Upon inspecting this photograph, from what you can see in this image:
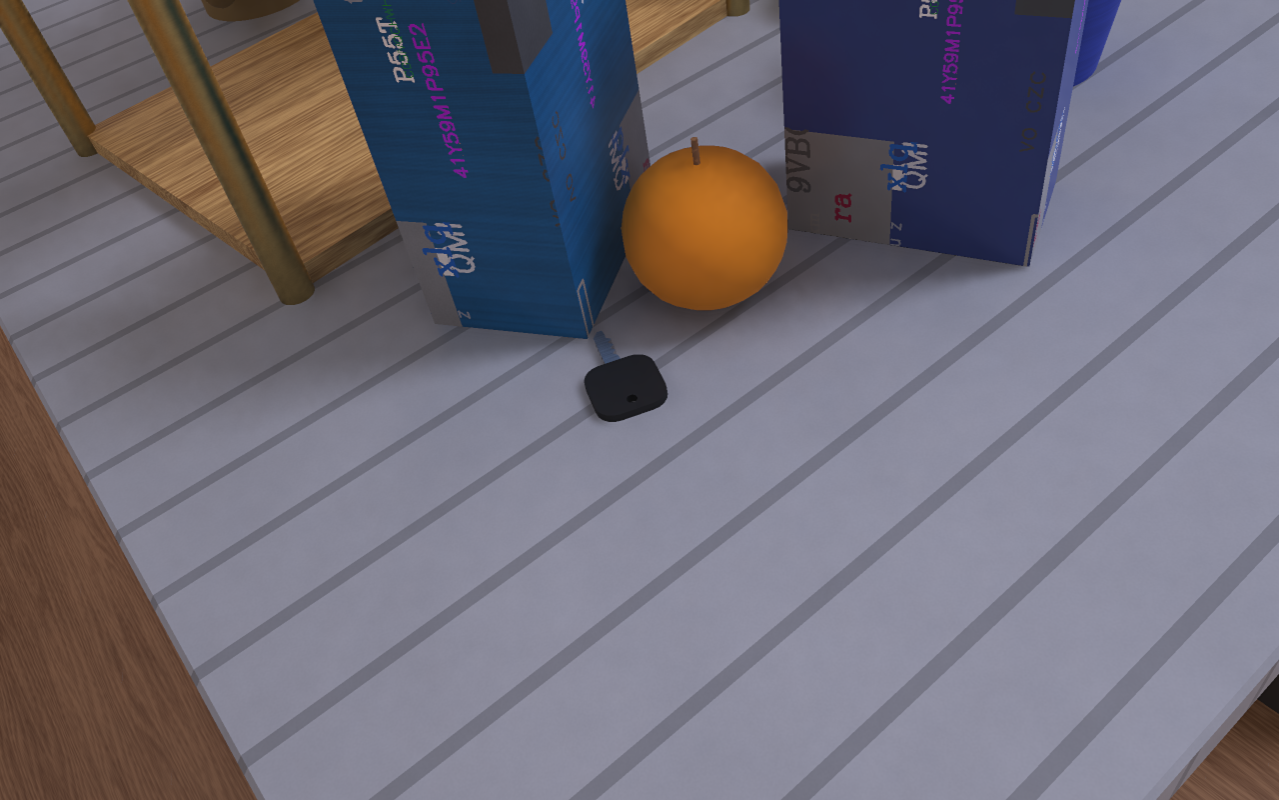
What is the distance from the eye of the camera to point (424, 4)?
0.310 metres

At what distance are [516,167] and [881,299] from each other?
148mm

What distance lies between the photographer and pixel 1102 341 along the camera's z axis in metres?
0.360

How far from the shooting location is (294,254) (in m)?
0.429

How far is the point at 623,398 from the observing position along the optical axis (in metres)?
0.369

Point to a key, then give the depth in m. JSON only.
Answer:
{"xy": [624, 383], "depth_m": 0.374}

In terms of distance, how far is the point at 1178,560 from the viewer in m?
0.296

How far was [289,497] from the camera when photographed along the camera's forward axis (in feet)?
1.189

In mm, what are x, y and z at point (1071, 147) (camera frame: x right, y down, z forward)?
(187, -109, 442)

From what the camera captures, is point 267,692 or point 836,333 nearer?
point 267,692

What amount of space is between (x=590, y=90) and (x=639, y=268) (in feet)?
0.219

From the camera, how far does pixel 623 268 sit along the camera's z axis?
1.401ft

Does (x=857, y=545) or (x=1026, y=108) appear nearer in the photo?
(x=857, y=545)

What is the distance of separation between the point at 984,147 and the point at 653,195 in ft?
0.391

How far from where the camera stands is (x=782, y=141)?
0.477 m

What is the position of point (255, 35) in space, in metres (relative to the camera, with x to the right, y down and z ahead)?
(-0.242, -0.229, 0.642)

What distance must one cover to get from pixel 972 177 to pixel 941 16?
2.46 inches

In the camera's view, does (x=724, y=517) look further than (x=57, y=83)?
No
